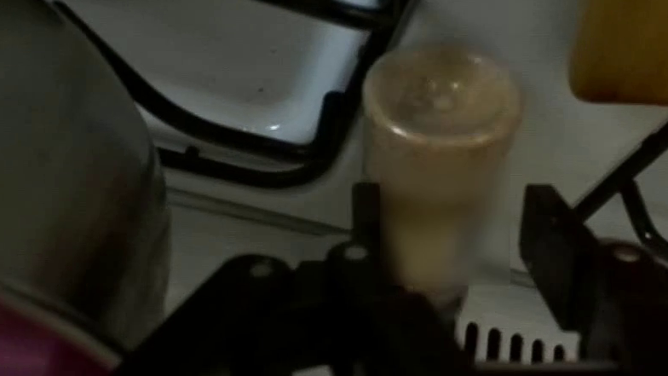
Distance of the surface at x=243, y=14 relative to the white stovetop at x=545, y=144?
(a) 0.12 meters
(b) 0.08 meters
a
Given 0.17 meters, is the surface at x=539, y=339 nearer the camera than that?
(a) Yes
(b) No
b
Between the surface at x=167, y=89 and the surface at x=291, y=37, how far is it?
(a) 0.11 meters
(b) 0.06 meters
b
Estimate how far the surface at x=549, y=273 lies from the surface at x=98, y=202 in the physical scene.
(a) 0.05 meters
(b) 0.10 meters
b
